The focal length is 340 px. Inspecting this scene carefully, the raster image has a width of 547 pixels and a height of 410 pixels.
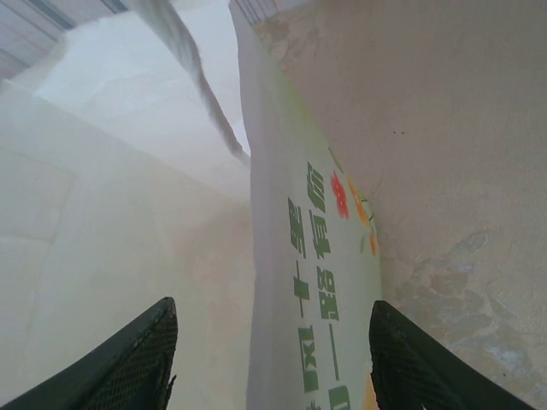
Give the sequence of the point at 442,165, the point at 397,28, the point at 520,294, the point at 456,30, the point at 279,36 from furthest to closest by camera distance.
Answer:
the point at 279,36 > the point at 397,28 > the point at 456,30 > the point at 442,165 > the point at 520,294

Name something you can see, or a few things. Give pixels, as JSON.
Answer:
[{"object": "paper bag", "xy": [128, 213]}]

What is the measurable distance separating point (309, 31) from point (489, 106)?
22.0 centimetres

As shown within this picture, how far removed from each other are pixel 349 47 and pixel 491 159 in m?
0.19

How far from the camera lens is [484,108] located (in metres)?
0.31

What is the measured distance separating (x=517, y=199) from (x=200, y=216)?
10.45 inches

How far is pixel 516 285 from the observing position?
265mm

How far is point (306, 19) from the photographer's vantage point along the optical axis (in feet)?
1.36

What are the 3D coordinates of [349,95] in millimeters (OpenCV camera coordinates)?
(85, -117, 365)

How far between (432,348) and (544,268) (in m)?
0.26

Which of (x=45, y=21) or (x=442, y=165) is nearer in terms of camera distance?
(x=442, y=165)

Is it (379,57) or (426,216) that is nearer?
(426,216)

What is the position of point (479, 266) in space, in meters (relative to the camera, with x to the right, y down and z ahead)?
(0.174, 0.053, 0.278)

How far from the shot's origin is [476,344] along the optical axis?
266mm

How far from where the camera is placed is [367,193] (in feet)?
1.09

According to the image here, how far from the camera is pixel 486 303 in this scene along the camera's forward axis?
270 millimetres

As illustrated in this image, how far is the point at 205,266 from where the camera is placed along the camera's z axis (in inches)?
14.82

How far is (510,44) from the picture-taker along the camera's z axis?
0.31 metres
